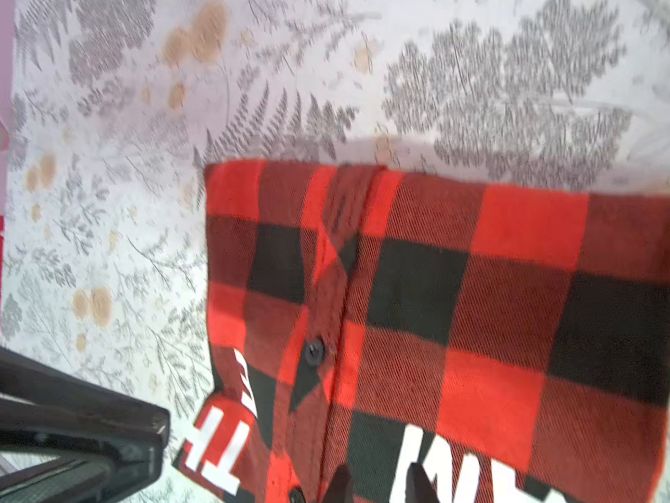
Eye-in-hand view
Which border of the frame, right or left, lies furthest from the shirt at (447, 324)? Left
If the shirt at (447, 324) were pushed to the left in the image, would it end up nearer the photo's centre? Yes
